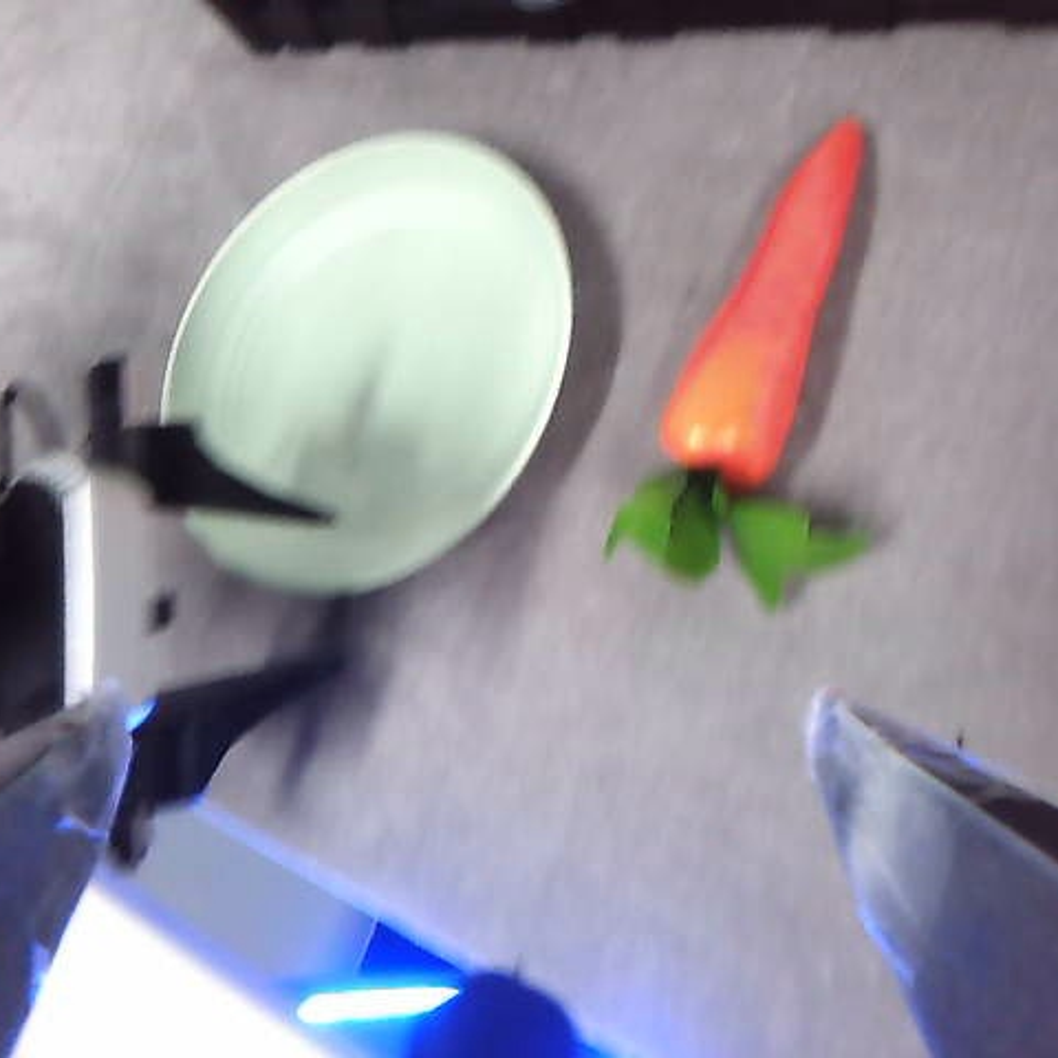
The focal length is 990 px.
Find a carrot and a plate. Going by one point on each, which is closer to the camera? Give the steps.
Carrot: pixel (757, 333), depth ≈ 33.4 cm
Plate: pixel (382, 333), depth ≈ 44.1 cm
Depths: 33.4 < 44.1
Closer to the camera: carrot
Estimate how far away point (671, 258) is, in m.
0.389
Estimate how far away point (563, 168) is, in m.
0.422
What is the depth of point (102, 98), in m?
0.570
